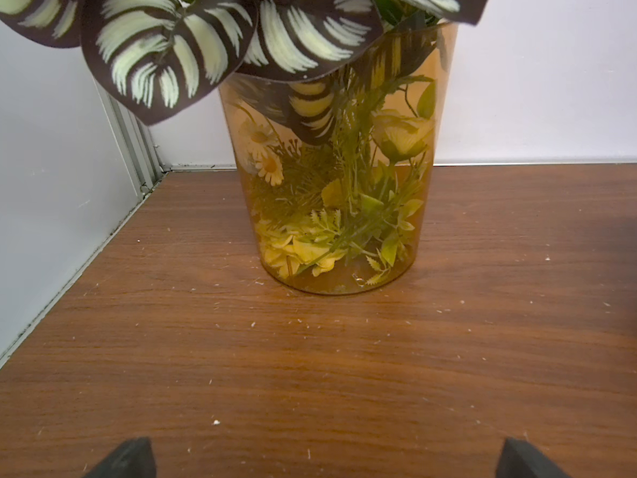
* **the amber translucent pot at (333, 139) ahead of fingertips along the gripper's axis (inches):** 6.3
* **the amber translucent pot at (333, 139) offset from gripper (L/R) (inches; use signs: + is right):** 0.4
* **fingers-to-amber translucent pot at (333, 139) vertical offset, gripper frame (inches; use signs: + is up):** 1.6
